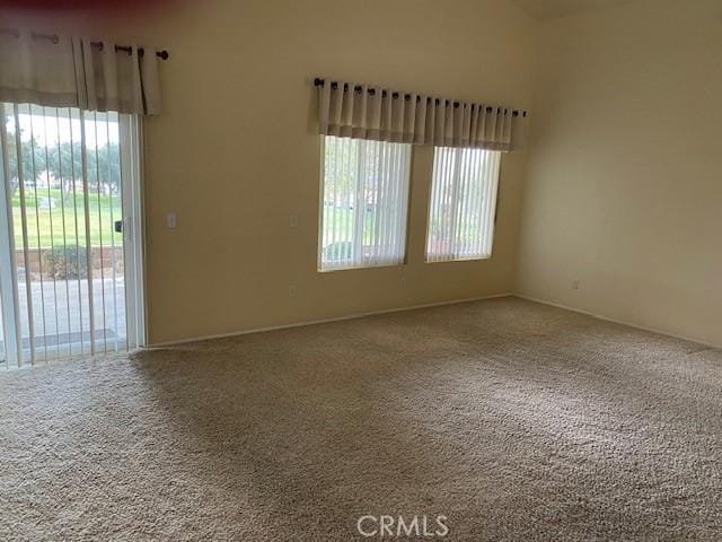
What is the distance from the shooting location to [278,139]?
4098mm

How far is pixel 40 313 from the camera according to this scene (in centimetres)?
335

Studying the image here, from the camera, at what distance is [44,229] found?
3242 mm

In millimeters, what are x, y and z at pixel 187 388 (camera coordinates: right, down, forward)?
(-1118, 761, 3135)

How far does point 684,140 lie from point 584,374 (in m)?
2.50

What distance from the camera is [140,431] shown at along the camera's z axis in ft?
8.56

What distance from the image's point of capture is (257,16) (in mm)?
3834

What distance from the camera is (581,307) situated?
545 cm

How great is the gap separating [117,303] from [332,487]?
7.77 feet

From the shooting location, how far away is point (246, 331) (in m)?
4.28

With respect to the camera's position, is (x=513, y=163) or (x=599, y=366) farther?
(x=513, y=163)

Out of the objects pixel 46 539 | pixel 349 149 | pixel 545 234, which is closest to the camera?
pixel 46 539

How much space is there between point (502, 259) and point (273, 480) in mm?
4470

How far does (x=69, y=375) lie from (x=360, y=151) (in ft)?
9.73

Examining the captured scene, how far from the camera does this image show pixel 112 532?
1.89m

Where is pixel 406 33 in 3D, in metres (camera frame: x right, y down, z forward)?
(0.43, -2.26, 4.62)

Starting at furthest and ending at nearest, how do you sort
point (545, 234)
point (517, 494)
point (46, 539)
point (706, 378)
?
point (545, 234) → point (706, 378) → point (517, 494) → point (46, 539)

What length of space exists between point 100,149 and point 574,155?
15.3ft

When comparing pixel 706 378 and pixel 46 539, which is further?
pixel 706 378

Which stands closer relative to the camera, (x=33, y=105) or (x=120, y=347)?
(x=33, y=105)

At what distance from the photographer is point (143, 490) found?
84.2 inches

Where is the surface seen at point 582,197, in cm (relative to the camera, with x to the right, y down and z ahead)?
(244, -81, 534)

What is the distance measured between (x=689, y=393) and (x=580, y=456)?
1433 mm
